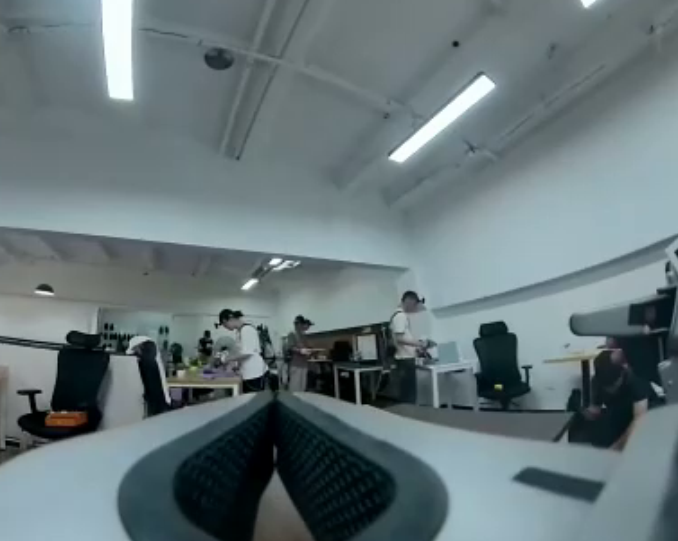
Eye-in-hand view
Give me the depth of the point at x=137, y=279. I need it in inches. ~183.9 inches
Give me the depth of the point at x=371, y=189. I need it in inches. ~167.5 inches
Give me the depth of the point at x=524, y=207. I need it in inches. ~118.8 inches
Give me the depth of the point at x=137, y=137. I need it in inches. ~94.5 inches
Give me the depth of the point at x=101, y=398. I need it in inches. ~64.7 inches
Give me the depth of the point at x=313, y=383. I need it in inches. ~240.8 inches
